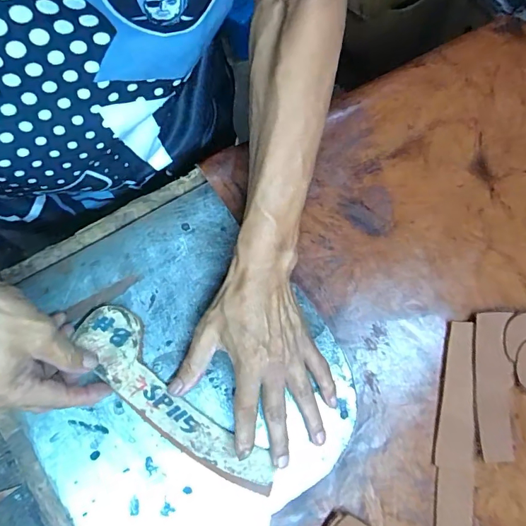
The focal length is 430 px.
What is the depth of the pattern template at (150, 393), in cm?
36.9
